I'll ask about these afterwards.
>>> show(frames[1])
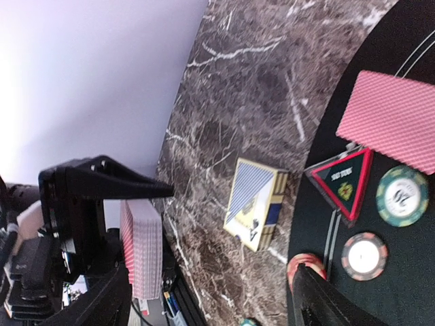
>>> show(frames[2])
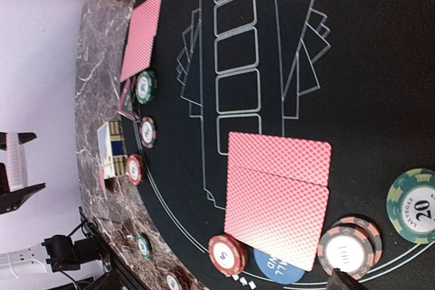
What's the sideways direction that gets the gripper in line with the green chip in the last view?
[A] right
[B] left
B

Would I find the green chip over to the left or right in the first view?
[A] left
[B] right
B

